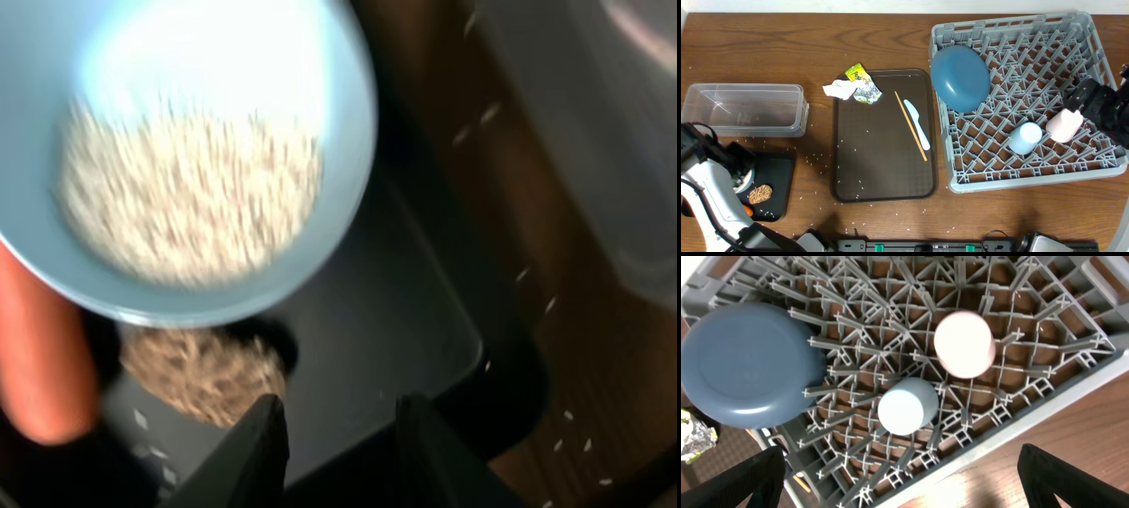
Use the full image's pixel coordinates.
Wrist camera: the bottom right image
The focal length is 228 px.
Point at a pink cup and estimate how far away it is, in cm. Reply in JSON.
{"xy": [962, 344], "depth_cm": 22.8}
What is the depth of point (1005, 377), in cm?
33.3
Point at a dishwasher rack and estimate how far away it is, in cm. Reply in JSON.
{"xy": [1017, 396], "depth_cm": 32.7}
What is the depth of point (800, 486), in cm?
34.7
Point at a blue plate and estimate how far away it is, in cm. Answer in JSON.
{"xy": [747, 364], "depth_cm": 31.2}
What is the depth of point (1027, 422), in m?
0.307
